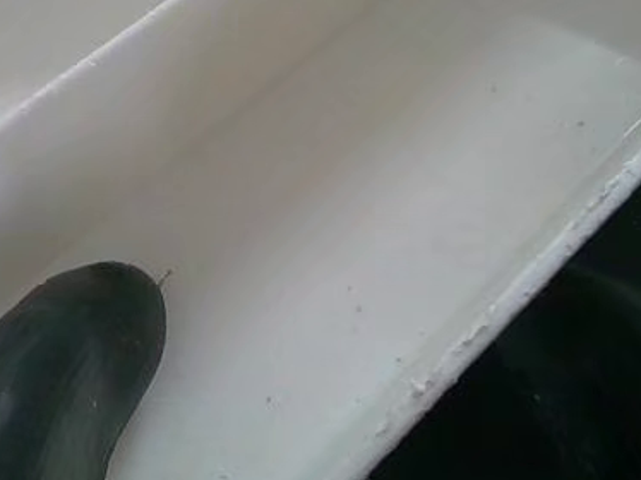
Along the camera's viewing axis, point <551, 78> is 12.8 cm out.
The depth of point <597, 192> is 10.4 cm.
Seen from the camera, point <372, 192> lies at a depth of 10.5 cm.
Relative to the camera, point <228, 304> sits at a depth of 9.6 cm.
